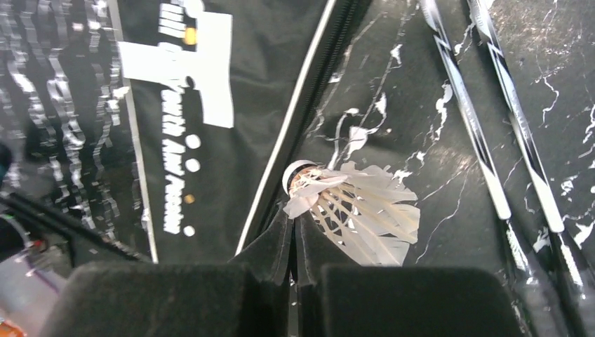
1. Between the point at 45,212 and the point at 7,139, what's the distance? [mm] Just the number.
111
2. Between the point at 128,288 and the point at 77,152, what's the distance? [mm] Just the number.
396
3. Between the point at 387,39 and the point at 237,174, what's the distance? [mm] Just the number.
154
4. Depth reading at the point at 555,102? [mm] Just the number.
172
5. Taking 300 mm as the threshold, is the point at 387,39 beyond it from the camera? Answer yes or no.
No.
6. Is the point at 45,212 at less than 300 mm from the camera? Answer yes or no.
No.
